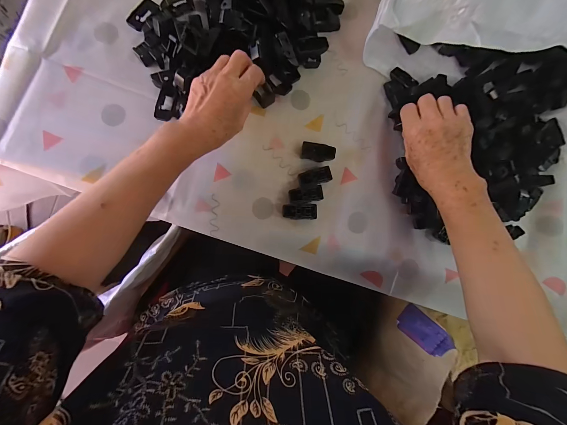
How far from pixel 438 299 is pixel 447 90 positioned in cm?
32.9

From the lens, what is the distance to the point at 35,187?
427 millimetres

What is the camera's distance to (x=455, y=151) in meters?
0.302

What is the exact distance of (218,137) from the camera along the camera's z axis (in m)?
0.308

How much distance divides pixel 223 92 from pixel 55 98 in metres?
0.245

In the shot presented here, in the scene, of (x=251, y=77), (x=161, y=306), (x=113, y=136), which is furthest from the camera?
(x=161, y=306)

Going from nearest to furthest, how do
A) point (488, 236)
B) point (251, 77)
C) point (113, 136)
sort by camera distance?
point (488, 236)
point (251, 77)
point (113, 136)

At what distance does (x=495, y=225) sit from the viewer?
0.910 feet

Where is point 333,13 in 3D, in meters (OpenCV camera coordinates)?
(0.080, -0.317, 0.392)

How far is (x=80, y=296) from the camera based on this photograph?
243 millimetres

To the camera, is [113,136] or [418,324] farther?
[418,324]

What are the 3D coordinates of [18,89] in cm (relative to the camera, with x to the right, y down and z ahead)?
(-35.8, -16.7, 33.3)

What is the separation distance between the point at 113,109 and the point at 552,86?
27.22 inches

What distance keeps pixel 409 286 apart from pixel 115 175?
1.381ft

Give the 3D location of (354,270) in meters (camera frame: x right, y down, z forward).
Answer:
(0.109, 0.090, 0.381)

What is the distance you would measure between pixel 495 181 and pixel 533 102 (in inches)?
6.72

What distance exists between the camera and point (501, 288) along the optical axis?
0.836 ft

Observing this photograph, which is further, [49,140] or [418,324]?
[418,324]

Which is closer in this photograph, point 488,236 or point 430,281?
point 488,236

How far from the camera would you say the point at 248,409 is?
218 mm

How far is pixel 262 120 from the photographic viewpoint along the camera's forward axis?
0.377 meters

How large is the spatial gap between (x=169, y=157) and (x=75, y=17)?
281 mm

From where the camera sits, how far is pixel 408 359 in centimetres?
38.4
